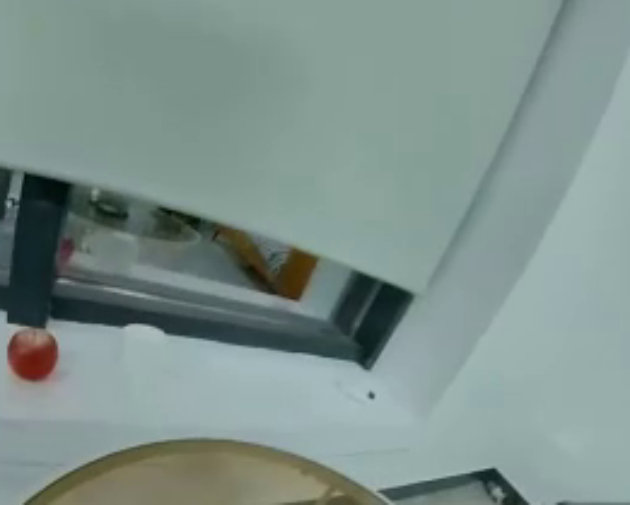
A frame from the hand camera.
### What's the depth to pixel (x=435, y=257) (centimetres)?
94.5

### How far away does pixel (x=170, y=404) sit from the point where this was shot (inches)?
21.3

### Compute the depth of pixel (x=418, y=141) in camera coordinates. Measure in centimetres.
78.9

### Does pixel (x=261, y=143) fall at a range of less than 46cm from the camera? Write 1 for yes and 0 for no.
0

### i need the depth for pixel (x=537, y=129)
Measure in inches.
34.8

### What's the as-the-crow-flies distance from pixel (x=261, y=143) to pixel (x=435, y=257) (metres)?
0.540

